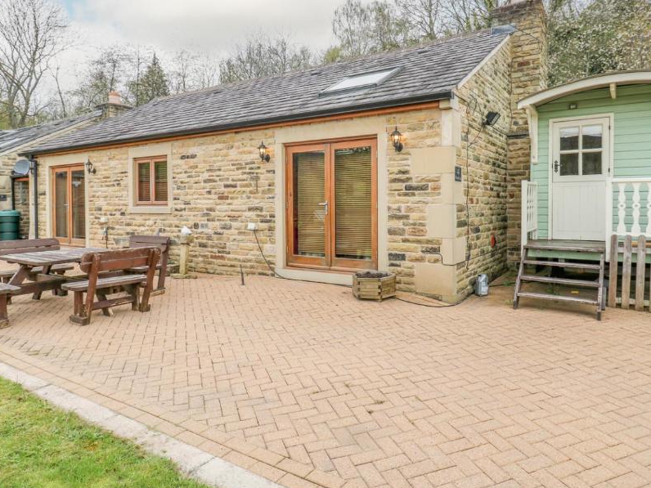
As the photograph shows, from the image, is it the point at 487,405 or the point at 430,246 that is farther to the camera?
the point at 430,246

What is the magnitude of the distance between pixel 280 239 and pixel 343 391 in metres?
5.21

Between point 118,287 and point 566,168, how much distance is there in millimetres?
7419

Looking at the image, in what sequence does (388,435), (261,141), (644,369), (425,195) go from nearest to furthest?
(388,435) → (644,369) → (425,195) → (261,141)

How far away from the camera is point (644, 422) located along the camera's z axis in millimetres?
3120

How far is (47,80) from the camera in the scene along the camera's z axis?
2484 cm

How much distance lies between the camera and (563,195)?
7.72 meters

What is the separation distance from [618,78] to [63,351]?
27.0 ft

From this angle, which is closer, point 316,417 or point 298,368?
point 316,417

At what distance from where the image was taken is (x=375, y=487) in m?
2.44

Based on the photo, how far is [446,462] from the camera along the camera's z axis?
2676 millimetres

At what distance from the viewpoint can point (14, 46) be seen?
23351 millimetres

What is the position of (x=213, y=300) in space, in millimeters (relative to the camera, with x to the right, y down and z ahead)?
(-1739, 867, 7201)

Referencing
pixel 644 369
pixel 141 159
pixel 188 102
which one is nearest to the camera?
pixel 644 369

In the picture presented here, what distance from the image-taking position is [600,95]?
730cm

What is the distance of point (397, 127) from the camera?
281 inches

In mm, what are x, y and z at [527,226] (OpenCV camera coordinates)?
(3393, -305, 7491)

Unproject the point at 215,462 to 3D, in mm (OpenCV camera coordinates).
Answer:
(-614, 1222, 2650)

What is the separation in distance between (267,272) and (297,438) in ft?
19.7

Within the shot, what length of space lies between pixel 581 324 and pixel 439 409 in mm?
3299

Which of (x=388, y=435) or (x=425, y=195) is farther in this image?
(x=425, y=195)

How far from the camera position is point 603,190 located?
7.35 metres

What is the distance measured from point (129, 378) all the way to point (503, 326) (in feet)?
13.7
